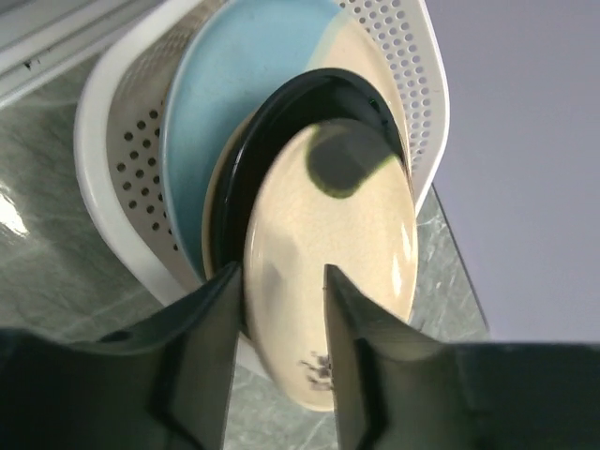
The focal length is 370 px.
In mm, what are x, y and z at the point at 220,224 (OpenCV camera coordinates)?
(-32, -1, 153)

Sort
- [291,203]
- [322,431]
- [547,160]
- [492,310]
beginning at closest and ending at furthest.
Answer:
[291,203] < [322,431] < [547,160] < [492,310]

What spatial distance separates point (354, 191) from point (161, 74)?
161 millimetres

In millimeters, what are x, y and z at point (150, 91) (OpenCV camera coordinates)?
(-100, -92, 246)

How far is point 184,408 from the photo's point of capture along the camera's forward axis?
0.073 meters

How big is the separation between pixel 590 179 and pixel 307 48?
415 mm

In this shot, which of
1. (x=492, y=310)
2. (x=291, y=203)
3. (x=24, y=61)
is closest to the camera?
(x=291, y=203)

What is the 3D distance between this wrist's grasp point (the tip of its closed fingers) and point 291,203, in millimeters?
31

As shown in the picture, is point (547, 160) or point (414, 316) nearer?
point (547, 160)

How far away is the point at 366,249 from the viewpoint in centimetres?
20.5

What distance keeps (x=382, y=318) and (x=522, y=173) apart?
0.494 m

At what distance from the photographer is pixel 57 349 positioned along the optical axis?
0.131ft

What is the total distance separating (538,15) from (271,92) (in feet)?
1.041

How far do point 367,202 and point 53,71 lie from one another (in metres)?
0.199

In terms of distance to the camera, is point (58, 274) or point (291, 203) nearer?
point (291, 203)

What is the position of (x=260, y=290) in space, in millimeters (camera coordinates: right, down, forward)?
(-16, 26, 151)

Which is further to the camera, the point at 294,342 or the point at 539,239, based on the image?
the point at 539,239

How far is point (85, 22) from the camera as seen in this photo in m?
0.239

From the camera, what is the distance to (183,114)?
0.165 m

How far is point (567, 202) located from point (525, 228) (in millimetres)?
79

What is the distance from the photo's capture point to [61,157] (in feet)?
0.701

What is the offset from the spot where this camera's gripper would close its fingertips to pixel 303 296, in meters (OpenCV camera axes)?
(0.008, 0.015, 0.023)

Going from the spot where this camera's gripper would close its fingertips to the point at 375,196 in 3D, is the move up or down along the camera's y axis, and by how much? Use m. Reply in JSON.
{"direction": "up", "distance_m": 0.035}

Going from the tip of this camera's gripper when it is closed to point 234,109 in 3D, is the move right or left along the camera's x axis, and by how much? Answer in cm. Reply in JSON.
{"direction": "left", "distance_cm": 2.6}

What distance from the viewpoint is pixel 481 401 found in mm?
30

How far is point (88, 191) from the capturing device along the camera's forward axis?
0.145 m

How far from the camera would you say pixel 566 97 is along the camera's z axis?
390mm
